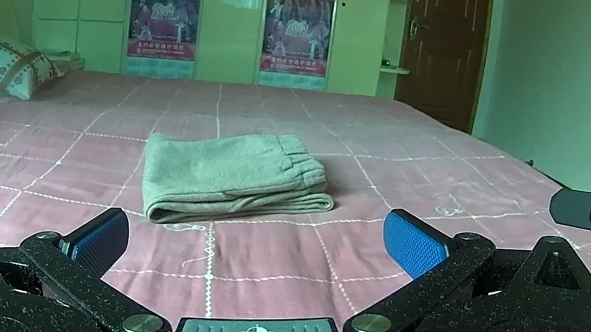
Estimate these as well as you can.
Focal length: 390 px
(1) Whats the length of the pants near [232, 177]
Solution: 0.318 meters
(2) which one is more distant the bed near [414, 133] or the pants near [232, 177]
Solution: The bed
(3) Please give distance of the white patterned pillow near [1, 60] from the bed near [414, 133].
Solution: 1.360 meters
